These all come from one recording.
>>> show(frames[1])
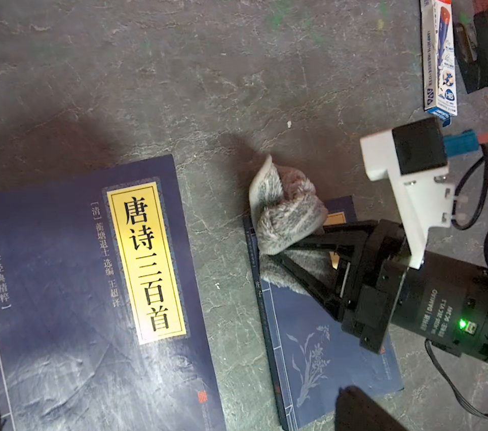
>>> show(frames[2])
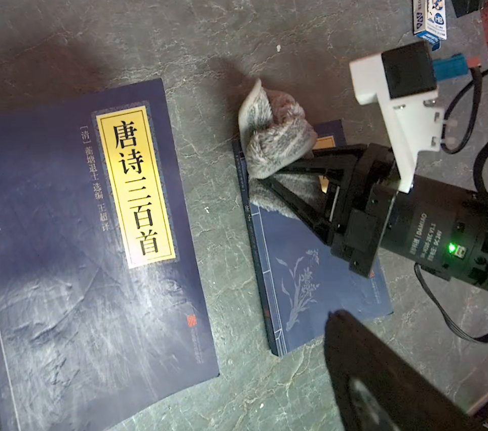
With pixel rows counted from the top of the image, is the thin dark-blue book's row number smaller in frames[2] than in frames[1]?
yes

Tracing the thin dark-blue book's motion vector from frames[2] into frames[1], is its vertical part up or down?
down

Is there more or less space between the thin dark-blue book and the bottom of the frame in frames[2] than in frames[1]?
more

